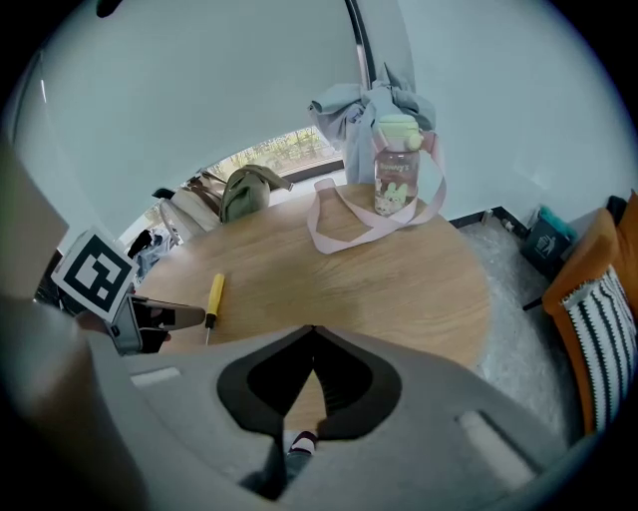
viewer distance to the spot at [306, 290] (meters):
0.22
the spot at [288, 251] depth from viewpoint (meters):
0.29
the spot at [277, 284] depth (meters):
0.24
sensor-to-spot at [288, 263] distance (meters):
0.27
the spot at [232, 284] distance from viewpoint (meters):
0.27
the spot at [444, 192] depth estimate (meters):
0.17
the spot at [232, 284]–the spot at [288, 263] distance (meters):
0.12
